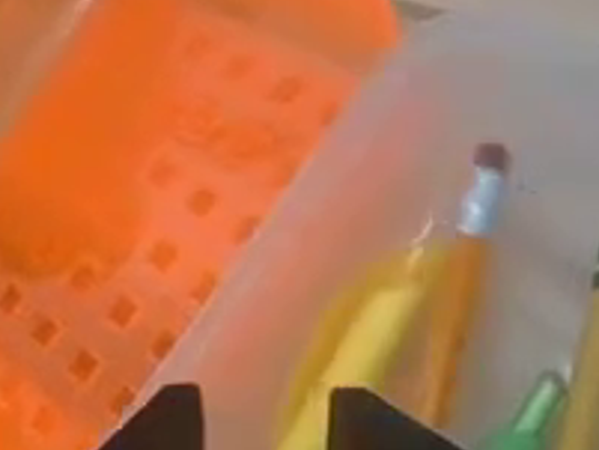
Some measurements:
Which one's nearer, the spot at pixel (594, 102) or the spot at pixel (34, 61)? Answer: The spot at pixel (594, 102)
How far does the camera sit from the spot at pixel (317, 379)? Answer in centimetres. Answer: Approx. 20.1 centimeters
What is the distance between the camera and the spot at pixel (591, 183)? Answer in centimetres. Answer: Approx. 20.1 centimeters
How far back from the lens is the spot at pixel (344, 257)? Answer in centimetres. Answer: Approx. 20.2 centimeters
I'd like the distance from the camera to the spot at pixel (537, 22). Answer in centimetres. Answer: Approx. 22.6 centimeters
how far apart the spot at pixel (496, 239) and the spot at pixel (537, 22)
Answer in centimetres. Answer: Approx. 5.4 centimeters
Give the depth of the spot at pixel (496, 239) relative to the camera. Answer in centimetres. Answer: Approx. 20.5 centimeters
